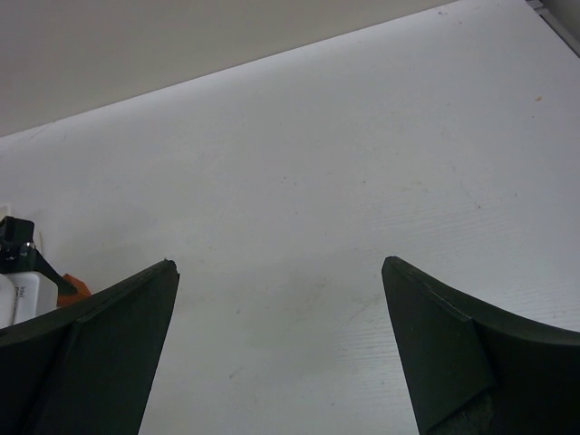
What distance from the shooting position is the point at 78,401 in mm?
81

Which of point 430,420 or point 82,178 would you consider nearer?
point 430,420

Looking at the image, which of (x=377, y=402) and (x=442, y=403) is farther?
(x=377, y=402)

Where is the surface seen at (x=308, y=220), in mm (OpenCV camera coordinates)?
(19, 1, 411)

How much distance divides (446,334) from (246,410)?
28.1 centimetres

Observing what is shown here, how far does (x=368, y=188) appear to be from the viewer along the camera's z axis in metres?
0.412

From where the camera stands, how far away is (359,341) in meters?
0.323

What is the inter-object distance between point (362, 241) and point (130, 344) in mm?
298

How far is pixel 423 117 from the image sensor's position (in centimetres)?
44.8

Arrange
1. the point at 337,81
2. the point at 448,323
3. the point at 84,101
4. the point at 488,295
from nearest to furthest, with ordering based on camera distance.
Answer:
1. the point at 448,323
2. the point at 488,295
3. the point at 337,81
4. the point at 84,101

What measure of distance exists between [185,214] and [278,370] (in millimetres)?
240

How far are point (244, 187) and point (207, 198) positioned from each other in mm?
51

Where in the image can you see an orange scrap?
(84, 291)

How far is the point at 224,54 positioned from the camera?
2.021 feet

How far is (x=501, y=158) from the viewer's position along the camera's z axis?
0.386m

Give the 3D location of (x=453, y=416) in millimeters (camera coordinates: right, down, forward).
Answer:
(39, 47, 85)

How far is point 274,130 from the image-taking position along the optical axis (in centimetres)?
51.1

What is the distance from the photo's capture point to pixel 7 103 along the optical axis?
0.672 m
